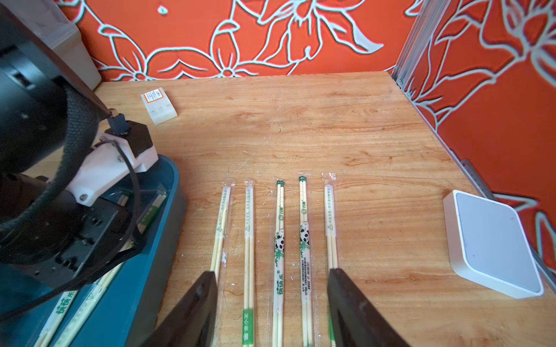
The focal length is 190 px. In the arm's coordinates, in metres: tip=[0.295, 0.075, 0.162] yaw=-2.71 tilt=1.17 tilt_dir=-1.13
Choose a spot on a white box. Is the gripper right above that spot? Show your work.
White box: pixel (491, 257)
Where the gripper would land: (276, 316)
Gap right in the picture ≈ 0.240 m
Gap up in the picture ≈ 0.050 m
Picture right, in the arm's axes = (cos(yaw), sin(yaw)) = (cos(-2.71), sin(-2.71)) = (-0.908, -0.418)
Picture up, in the arm's axes = (-sin(yaw), cos(yaw)) = (0.418, -0.908)
Move = gap right × picture right + gap up × picture up = 0.240 × (-0.908, -0.418) + 0.050 × (0.418, -0.908) = (-0.197, -0.146) m
Goal = tip + move = (0.295, 0.075) + (-0.197, -0.146) = (0.098, -0.071) m
Length of the move = √((-0.197)² + (-0.146)²) = 0.245 m
Lined up (within 0.02 m)? 0.245 ≥ 0.02, so no
